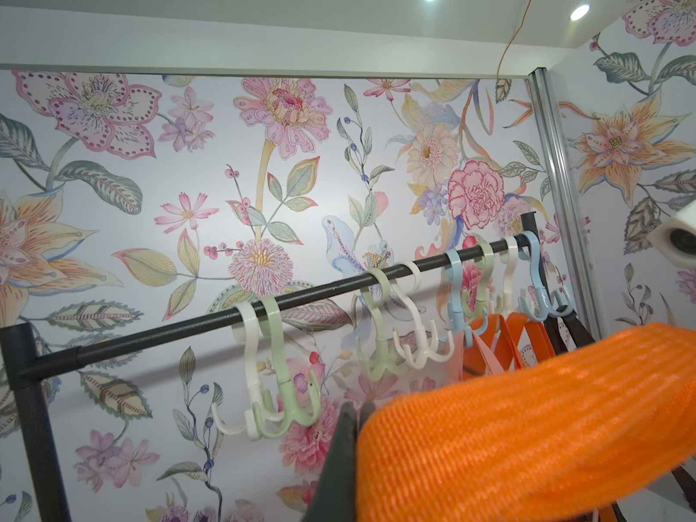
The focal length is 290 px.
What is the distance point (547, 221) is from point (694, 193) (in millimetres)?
247

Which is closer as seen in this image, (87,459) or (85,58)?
(87,459)

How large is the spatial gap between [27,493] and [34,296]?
0.750ft

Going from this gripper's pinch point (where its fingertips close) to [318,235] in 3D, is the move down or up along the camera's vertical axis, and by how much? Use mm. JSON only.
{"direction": "up", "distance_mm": 92}

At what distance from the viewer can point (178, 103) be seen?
0.48 meters

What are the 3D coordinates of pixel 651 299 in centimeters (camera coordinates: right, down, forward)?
(64.8, 7.7, 59.7)

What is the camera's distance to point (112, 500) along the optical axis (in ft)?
1.36

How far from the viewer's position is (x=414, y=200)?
610 millimetres

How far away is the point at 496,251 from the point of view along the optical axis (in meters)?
0.42

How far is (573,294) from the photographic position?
0.72 meters

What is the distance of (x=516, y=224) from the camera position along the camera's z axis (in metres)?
0.69

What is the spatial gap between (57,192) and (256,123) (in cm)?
29.4

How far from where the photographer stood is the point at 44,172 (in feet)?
1.37

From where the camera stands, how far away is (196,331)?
29.9 cm

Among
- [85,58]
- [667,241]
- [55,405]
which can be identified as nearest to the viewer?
[667,241]

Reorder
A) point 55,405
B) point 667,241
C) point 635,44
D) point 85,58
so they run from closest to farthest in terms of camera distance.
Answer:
point 667,241 < point 55,405 < point 85,58 < point 635,44

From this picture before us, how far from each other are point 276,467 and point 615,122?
915 millimetres

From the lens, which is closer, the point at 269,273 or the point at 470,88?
the point at 269,273

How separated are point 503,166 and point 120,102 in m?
0.76

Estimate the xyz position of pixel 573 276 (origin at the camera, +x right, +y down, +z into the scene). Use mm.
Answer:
(571, 37, 714)

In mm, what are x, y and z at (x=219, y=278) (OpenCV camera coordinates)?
(-207, 25, 483)

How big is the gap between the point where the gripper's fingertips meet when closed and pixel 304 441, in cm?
47.5

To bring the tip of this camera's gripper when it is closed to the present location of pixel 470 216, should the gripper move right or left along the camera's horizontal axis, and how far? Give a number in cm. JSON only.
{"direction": "right", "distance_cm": 27.3}

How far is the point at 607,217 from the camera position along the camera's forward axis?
2.119ft

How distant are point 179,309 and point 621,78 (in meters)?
0.94

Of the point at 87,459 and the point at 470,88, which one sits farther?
the point at 470,88

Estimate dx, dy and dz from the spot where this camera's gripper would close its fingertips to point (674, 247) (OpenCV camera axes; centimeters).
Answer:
(20.3, -5.7, 8.0)
